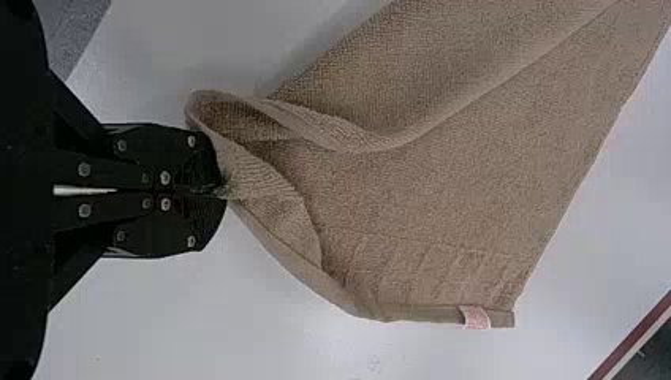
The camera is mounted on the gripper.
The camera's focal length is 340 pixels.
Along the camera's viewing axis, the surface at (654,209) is 37 cm out.
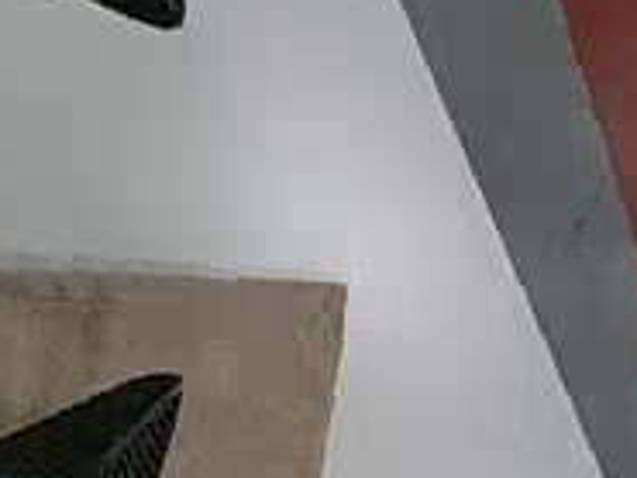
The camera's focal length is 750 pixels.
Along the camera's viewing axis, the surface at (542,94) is 207 cm out.
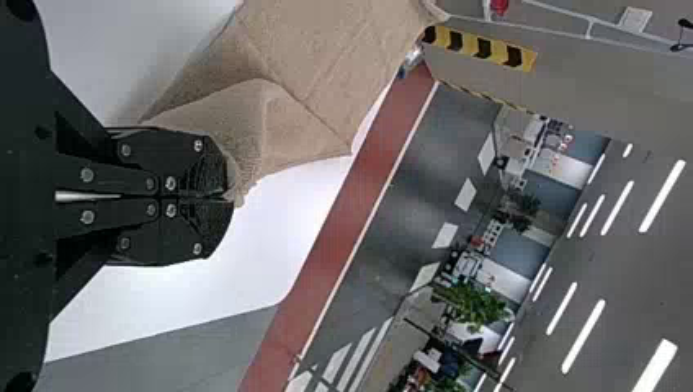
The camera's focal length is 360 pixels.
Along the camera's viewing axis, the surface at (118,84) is 34 cm out.
